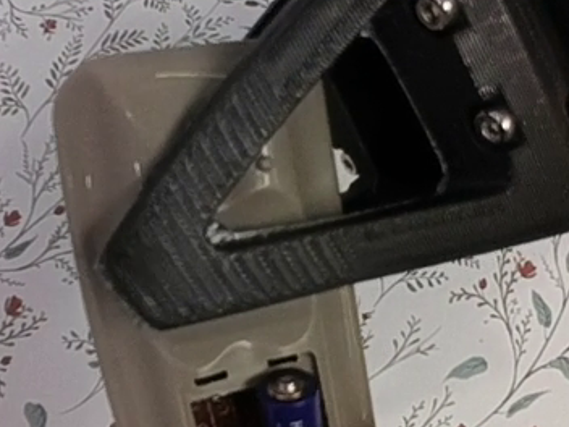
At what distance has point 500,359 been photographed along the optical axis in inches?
11.27

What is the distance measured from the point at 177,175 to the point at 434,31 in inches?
1.79

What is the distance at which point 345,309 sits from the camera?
0.096 m

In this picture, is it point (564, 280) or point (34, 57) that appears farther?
point (34, 57)

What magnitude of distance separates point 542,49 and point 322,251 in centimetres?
4.8

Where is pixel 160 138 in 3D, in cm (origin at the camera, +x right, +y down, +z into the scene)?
(-1.9, -1.2, 8.5)

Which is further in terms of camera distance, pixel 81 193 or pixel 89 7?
pixel 89 7

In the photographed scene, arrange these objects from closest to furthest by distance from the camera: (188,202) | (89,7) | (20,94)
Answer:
(188,202)
(20,94)
(89,7)

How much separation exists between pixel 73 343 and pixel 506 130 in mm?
258

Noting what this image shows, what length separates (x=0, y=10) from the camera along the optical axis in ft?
1.203

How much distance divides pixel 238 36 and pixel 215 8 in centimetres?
3.2

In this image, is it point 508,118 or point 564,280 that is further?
point 564,280

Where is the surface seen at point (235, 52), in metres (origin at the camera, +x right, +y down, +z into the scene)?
(-0.009, -0.027, 0.090)

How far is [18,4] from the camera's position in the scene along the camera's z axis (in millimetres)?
370

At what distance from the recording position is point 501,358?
11.27 inches

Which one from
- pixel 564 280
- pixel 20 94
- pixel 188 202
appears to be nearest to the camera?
pixel 188 202

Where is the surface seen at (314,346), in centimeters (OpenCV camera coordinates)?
(0.5, 2.3, 9.3)

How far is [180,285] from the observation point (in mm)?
79

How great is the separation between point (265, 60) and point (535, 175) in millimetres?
47

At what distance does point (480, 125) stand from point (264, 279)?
4.2cm

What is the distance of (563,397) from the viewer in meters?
0.278

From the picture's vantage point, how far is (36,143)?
32.3cm

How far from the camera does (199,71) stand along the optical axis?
88 millimetres
